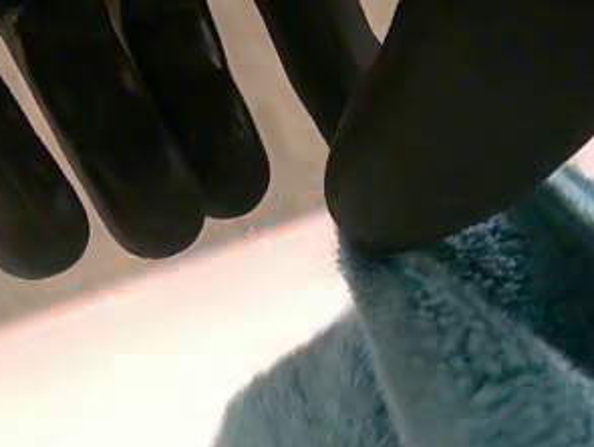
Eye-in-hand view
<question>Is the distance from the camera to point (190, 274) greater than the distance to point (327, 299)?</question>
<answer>Yes.</answer>
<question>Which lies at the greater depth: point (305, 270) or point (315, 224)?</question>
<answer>point (315, 224)</answer>
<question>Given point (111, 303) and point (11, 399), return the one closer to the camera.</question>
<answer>point (11, 399)</answer>
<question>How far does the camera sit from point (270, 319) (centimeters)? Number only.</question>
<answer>56.3</answer>
